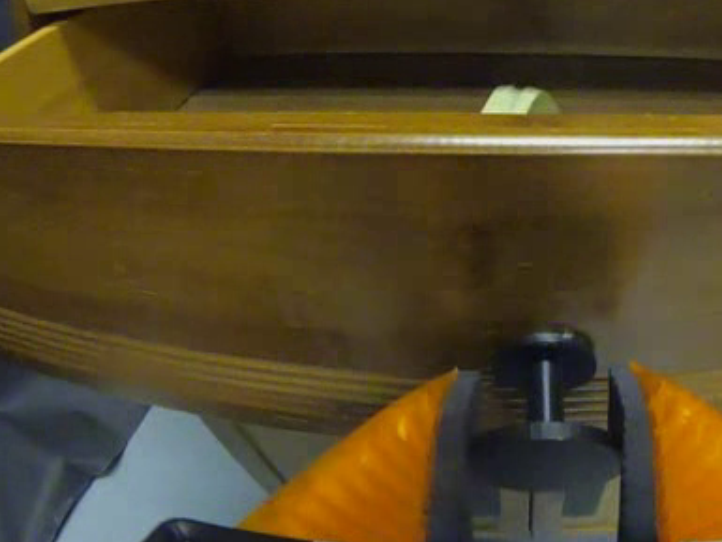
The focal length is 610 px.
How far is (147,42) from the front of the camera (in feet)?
1.15

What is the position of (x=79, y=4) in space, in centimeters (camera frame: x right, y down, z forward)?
(-15.4, -13.9, 26.2)

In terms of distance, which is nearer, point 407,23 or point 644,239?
point 644,239

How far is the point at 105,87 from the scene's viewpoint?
321 mm

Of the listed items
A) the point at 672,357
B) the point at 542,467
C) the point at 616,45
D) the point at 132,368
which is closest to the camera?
the point at 542,467

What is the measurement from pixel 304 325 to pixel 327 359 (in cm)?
1.5

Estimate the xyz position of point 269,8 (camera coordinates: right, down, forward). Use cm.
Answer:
(-8.4, -23.0, 44.4)

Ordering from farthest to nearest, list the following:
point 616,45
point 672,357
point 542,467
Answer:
1. point 616,45
2. point 672,357
3. point 542,467

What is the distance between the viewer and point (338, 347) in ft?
0.54

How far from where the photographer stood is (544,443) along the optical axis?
11.7 centimetres

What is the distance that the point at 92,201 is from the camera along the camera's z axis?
5.95 inches

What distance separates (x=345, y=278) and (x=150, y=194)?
0.05 metres

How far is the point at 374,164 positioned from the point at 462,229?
2.5cm

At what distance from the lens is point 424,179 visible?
0.12 meters

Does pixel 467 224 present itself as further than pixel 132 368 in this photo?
No

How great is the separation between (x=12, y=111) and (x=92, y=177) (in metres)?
0.16

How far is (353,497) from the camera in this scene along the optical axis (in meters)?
0.11

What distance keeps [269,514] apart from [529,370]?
74 millimetres

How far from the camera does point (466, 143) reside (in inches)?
4.59

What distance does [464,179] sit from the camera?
0.12 meters

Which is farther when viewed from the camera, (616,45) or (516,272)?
(616,45)

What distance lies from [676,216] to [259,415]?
0.14 metres

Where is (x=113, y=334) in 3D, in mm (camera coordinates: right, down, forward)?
(-82, 27, 189)
